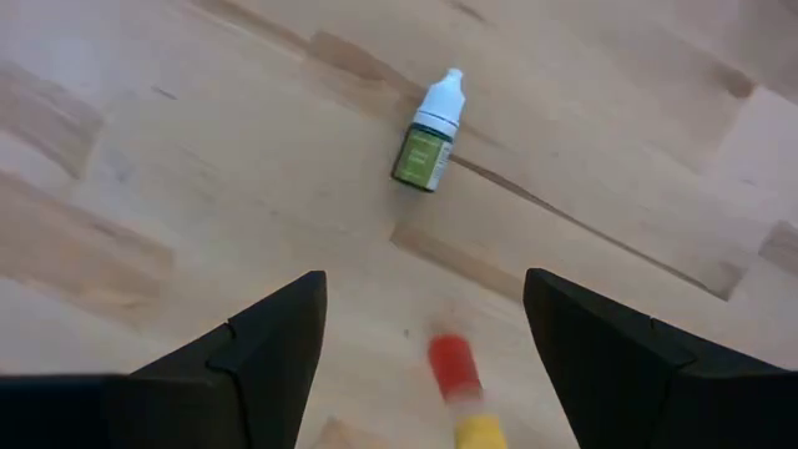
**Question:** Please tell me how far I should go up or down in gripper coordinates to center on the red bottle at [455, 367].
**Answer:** 5.9 cm down

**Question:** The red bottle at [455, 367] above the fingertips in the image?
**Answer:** no

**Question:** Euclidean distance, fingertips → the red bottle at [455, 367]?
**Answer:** 7.2 cm

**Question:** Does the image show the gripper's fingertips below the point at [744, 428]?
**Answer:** no

